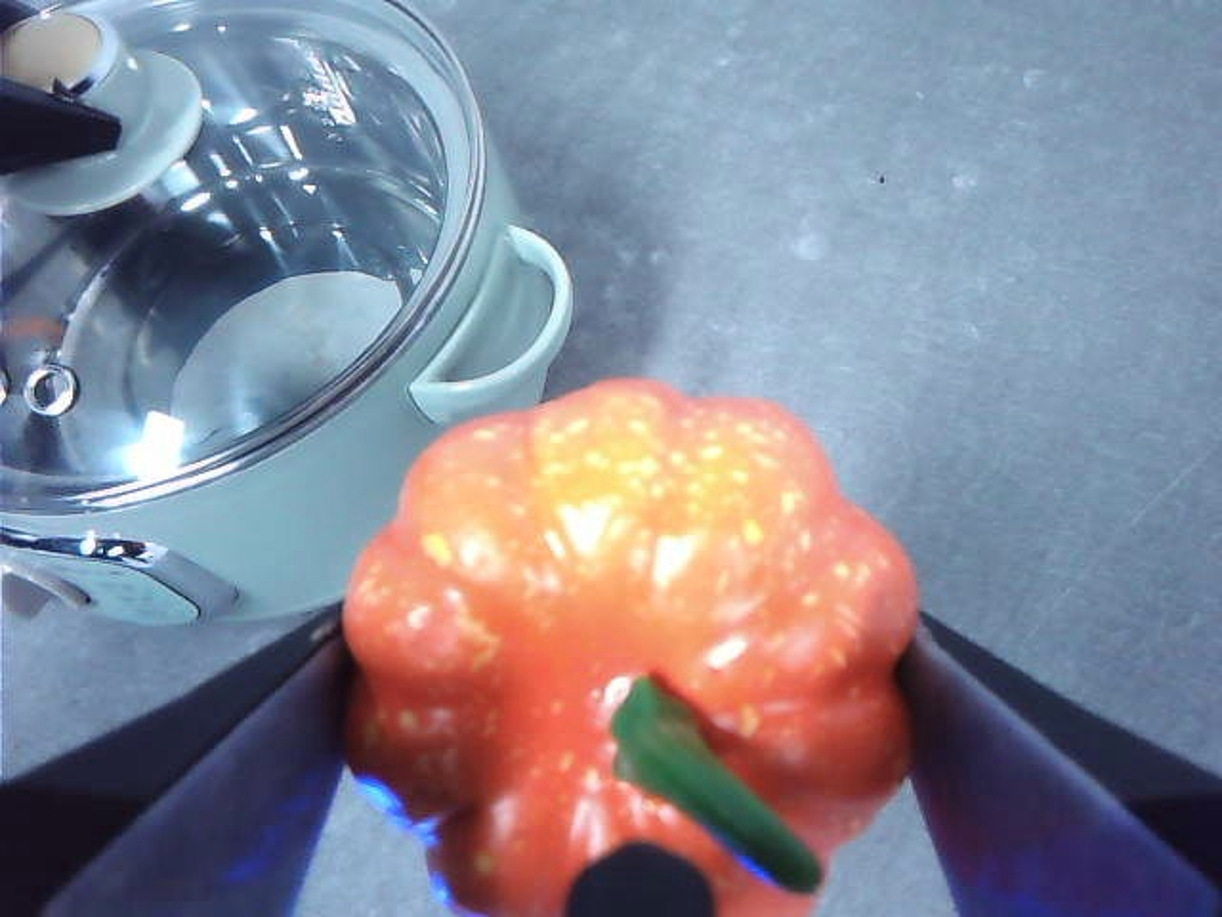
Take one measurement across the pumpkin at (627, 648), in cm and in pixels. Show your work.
True size ≈ 6.6 cm
Opposite edges: (352, 648), (904, 648)
Size in the image = 904 − 352 = 552 px
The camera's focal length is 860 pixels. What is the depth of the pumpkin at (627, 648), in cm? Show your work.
Depth = focal length × true size ÷ size in the image = 860 × 6.6 ÷ 552 = 10.3 cm
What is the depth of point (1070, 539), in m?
0.360
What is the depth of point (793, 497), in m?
0.104
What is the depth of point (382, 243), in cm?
41.6
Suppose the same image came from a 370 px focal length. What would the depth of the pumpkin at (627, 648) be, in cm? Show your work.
Depth = focal length × true size ÷ size in the image = 370 × 6.6 ÷ 552 = 4.4 cm
